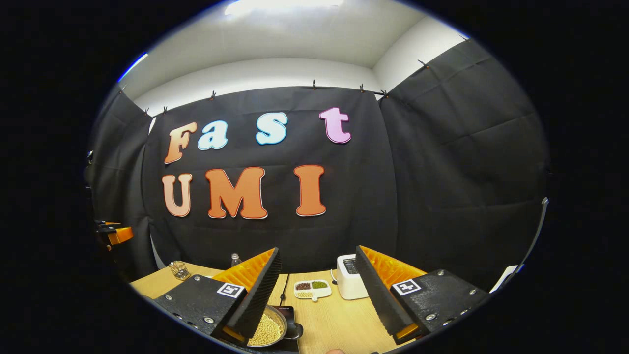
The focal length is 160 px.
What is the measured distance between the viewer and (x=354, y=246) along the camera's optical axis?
2.805 ft

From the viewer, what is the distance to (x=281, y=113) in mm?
902

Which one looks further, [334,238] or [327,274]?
[334,238]

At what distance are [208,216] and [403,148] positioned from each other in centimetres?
131.1

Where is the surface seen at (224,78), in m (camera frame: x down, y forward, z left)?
(-1.117, 1.007, 0.881)

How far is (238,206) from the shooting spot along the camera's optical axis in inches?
30.66

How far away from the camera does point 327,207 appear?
0.867 meters

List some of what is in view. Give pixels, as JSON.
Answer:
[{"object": "wooden table", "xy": [338, 319]}, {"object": "pot", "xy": [268, 329]}, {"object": "dark induction cooktop", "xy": [287, 314]}]

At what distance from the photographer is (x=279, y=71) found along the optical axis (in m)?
1.158

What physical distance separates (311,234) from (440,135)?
967 millimetres

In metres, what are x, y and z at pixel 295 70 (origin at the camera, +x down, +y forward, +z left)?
(-1.264, 1.200, 0.205)

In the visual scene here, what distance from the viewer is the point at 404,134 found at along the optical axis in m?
0.896

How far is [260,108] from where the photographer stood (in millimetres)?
889

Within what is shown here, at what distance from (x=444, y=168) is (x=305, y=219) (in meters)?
0.827

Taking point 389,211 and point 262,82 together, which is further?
point 262,82

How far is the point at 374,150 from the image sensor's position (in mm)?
962

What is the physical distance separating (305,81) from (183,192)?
1.433m

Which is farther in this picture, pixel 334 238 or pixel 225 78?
pixel 225 78
